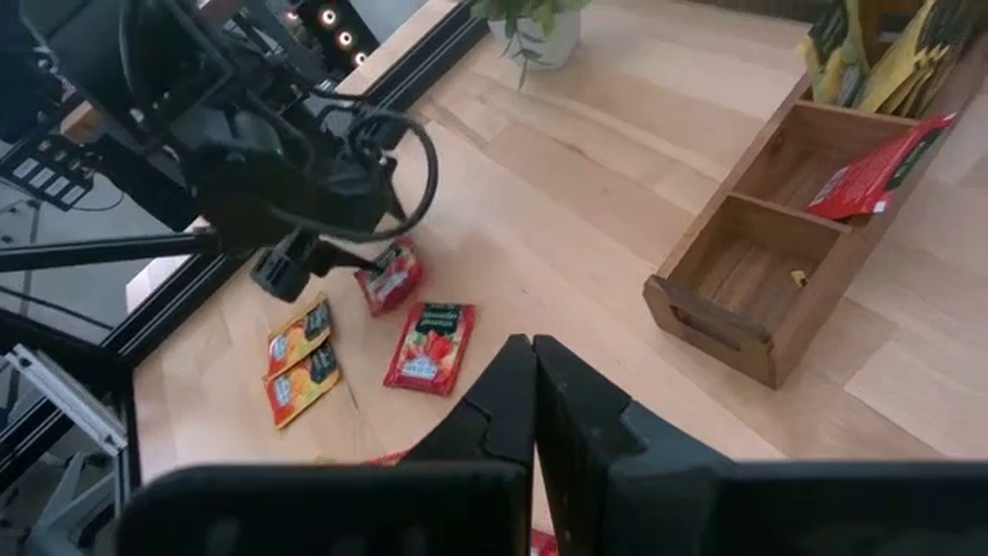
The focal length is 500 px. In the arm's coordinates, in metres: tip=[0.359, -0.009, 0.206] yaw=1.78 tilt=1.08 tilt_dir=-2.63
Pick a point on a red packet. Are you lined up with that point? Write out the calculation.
Red packet: pixel (429, 349)
Where the gripper would land if it went straight down: (712, 528)
Error right in the picture: about -0.178 m
Error up in the picture: about 0.142 m
Picture right, in the arm's axes = (cos(yaw), sin(yaw)) = (cos(1.78), sin(1.78)) = (-0.208, 0.978)
Picture up, in the arm's axes = (-sin(yaw), cos(yaw)) = (-0.978, -0.208)
Move = error right * picture right + error up * picture up = -0.178 * (-0.208, 0.978) + 0.142 * (-0.978, -0.208) = (-0.102, -0.204) m
New position = tip + move = (0.359, -0.009) + (-0.102, -0.204) = (0.257, -0.213) m
Length of the move = sqrt((-0.102)^2 + (-0.204)^2) = 0.228 m
Lined up (within 0.02 m)? 0.228 >= 0.02, so no
